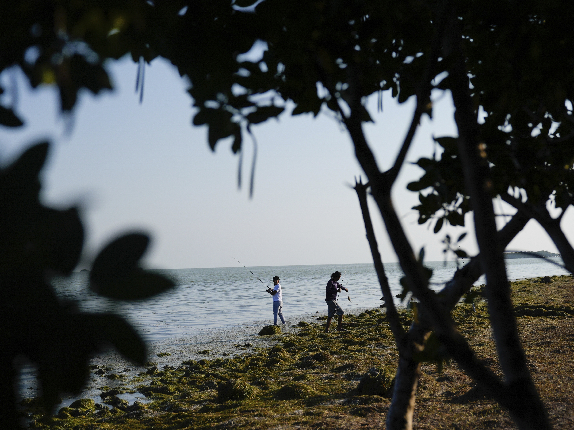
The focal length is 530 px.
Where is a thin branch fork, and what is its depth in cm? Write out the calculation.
Location: (379, 267)
Edge pixels: (356, 180), (400, 348)
Apparent size = √((400 − 356)² + (348 − 180)²) = 174 px
Real size ≈ 125.2 cm
Depth = focal length × real size / apparent size = 530 × 125.2 / 174 = 381.4 cm
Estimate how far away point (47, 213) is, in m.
2.924
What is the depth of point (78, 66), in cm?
315.4
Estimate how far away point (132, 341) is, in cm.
296.2
